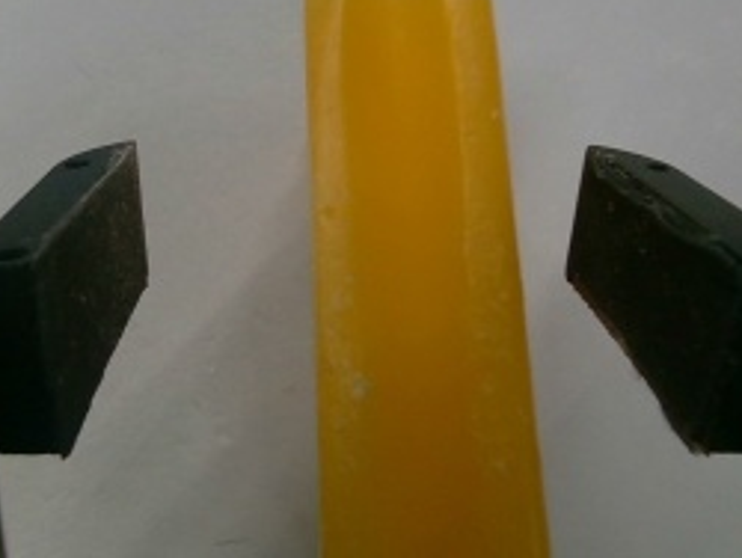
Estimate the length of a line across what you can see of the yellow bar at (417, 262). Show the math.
True span ≈ 2.7 cm
Edges: (317, 266), (516, 260)
Span in pixels = √((516 - 317)² + (266 - 260)²) = 199 px
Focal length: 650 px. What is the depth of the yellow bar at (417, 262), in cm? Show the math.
Distance = focal length · true span / span in pixels = 650 · 2.7 / 199 = 8.8 cm
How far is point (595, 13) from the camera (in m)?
0.17
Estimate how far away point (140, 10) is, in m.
0.17
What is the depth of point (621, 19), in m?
0.17
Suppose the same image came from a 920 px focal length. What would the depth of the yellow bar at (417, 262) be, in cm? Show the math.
Distance = focal length · true span / span in pixels = 920 · 2.7 / 199 = 12.5 cm
